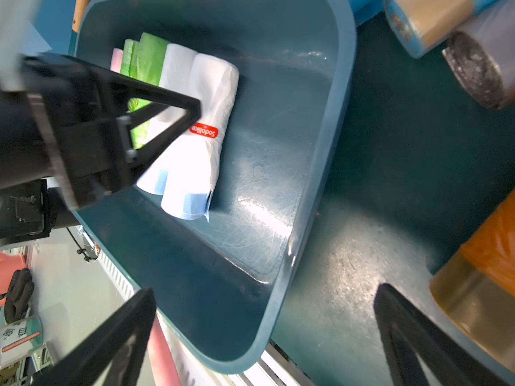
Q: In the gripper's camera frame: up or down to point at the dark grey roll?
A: up
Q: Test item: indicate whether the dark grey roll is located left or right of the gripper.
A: right
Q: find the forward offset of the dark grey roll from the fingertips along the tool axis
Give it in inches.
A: 2.2
